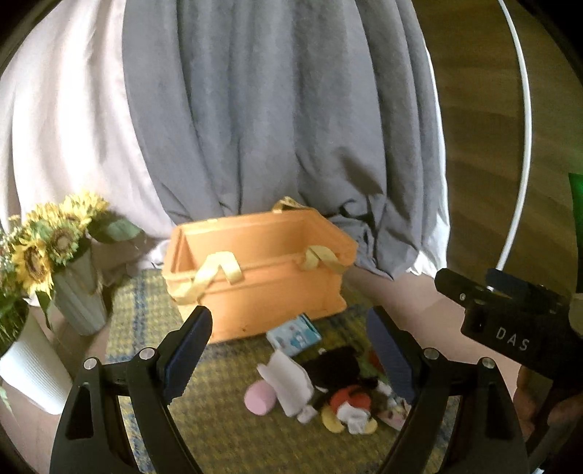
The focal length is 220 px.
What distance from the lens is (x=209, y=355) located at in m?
0.310

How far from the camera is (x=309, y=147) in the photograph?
475 mm

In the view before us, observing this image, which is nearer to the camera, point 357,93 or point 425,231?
point 357,93

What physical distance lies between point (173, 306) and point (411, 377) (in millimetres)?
439

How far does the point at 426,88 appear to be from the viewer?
0.312 m

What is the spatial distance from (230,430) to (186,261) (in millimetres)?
284

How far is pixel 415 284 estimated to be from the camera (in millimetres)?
481

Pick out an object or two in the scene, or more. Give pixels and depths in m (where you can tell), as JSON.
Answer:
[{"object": "mouse plush", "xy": [346, 394], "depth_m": 0.194}, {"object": "white plush", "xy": [288, 383], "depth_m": 0.256}, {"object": "grey vase", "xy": [78, 299]}, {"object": "woven mat", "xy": [226, 438]}, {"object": "orange crate", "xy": [255, 277], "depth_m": 0.304}]

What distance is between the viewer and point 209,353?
31.2 centimetres

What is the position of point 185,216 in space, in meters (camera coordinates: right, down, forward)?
(-0.241, -0.073, 0.482)

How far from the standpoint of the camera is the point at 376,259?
21.16 inches

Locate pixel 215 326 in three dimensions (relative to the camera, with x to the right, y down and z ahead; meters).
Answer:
(-0.117, 0.126, 0.331)

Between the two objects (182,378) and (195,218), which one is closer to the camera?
(182,378)

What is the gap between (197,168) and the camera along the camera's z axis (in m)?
0.397

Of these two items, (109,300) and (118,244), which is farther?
(118,244)

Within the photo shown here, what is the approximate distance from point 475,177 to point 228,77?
22.47 inches

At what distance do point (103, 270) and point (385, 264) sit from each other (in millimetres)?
723

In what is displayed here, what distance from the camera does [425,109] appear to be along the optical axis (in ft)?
1.100
